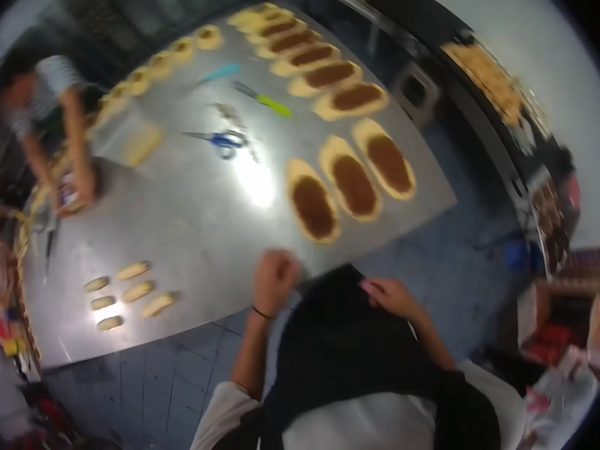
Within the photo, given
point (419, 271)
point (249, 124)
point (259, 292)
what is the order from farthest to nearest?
point (419, 271), point (249, 124), point (259, 292)

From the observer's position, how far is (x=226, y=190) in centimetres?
52.0

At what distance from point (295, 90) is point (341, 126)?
160 mm

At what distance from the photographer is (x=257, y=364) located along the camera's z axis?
39.2cm

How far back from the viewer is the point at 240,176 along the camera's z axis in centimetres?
52.3

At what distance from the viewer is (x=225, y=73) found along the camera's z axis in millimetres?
556

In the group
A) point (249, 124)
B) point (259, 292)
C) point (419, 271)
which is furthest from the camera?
point (419, 271)

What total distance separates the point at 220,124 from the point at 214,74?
0.21m

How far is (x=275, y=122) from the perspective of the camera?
1.703ft

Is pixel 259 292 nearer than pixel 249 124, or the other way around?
pixel 259 292

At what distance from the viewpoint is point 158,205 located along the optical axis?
1.709 feet

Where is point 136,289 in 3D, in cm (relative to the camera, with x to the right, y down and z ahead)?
(-43.9, 17.5, 49.2)

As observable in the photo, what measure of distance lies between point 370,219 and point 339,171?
124 mm

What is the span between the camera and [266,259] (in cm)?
40.9

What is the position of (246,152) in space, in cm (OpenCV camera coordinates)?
(-12.6, -17.5, 52.8)

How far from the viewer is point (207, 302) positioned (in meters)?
0.49

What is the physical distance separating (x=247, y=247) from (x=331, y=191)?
0.22m

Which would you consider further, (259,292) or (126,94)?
(126,94)

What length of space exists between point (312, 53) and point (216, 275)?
2.181ft

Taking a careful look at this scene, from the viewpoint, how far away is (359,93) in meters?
0.51

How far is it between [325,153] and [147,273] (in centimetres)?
53.8

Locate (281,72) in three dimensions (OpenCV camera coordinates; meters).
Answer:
(-0.043, -0.428, 0.546)
